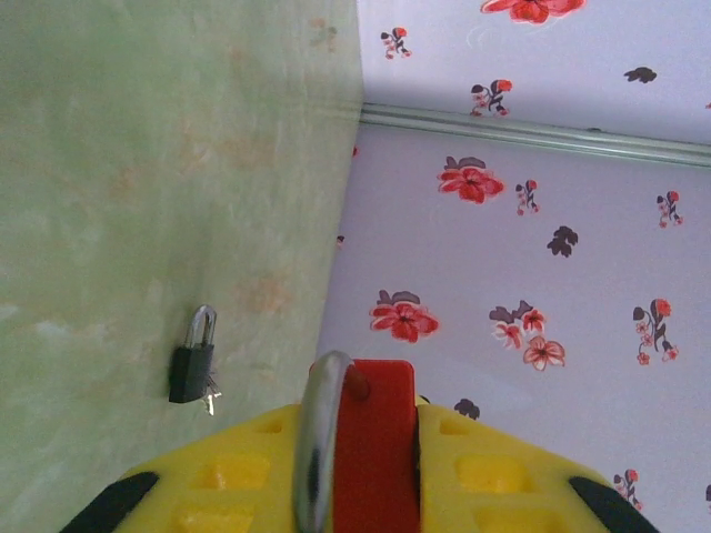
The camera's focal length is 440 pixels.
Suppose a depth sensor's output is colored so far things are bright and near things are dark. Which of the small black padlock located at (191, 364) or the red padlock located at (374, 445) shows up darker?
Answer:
the red padlock
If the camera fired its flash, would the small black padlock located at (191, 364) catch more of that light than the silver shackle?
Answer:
no
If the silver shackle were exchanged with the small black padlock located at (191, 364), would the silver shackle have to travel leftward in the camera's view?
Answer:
yes
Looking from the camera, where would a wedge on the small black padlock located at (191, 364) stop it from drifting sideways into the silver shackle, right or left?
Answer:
right
